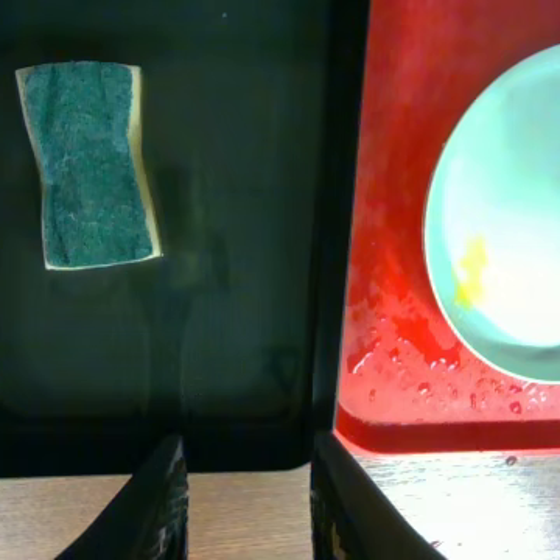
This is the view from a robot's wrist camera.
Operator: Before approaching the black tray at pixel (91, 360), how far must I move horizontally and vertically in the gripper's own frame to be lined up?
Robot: left 8.6 cm, down 8.3 cm
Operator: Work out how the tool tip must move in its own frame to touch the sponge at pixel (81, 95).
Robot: left 7.4 cm, up 4.8 cm, forward 16.1 cm
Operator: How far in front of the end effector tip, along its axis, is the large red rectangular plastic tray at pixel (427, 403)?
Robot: approximately 16.9 cm
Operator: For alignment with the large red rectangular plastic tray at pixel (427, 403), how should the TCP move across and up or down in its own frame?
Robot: right 10.5 cm, down 12.7 cm
